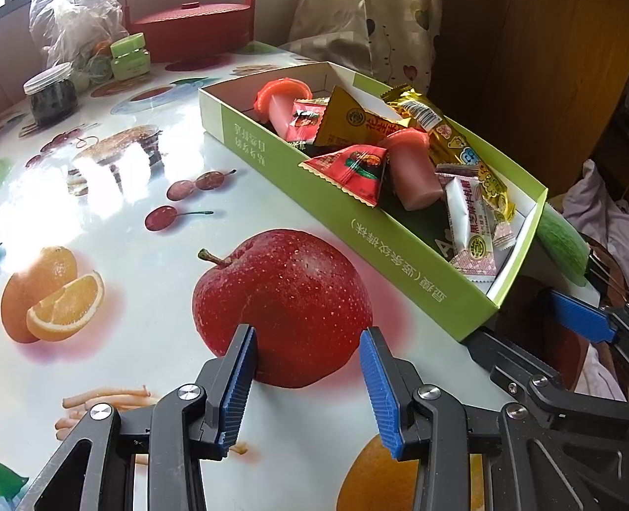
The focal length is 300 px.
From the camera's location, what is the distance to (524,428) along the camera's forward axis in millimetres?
56

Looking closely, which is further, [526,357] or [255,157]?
[255,157]

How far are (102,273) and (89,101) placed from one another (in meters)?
0.30

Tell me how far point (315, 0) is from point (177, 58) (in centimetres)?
45.6

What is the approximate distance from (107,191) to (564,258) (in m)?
0.35

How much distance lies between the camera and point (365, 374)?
0.11m

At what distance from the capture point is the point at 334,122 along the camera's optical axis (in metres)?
0.17

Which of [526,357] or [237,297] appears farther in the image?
[237,297]

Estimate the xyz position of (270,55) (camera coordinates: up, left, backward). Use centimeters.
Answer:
(30.3, 6.5, -38.5)

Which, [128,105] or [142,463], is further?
[128,105]

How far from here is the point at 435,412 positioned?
68 mm

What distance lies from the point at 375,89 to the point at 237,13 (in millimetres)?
312

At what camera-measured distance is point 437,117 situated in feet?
0.64

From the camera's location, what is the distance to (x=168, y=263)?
14.6 cm

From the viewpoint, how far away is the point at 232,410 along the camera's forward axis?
75 mm

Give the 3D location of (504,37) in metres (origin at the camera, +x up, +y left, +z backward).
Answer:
(0.621, -0.549, -0.570)

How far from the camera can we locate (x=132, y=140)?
0.701 ft

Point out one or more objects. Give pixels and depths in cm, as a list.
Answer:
- red triangular packet [351, 171]: 13.9 cm
